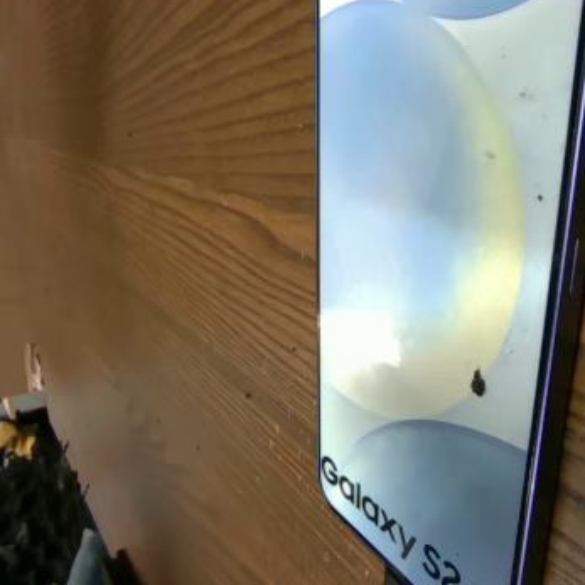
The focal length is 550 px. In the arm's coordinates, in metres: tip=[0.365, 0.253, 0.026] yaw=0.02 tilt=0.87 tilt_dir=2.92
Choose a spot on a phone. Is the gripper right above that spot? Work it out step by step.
Phone: pixel (434, 267)
Going straight down, the gripper lands at: (469, 424)
Error right in the picture: about -0.011 m
Error up in the picture: about 0.032 m
Picture right, in the arm's axes = (cos(yaw), sin(yaw)) = (cos(0.02), sin(0.02)) = (1.000, 0.020)
Picture up, in the arm's axes = (-sin(yaw), cos(yaw)) = (-0.020, 1.000)
Move = error right * picture right + error up * picture up = -0.011 * (1.000, 0.020) + 0.032 * (-0.020, 1.000) = (-0.012, 0.032) m
Target = tip + move = (0.365, 0.253) + (-0.012, 0.032) = (0.353, 0.285) m
Length of the move = sqrt((-0.012)^2 + 0.032^2) = 0.034 m
Lined up (within 0.02 m)? 0.034 >= 0.02, so no
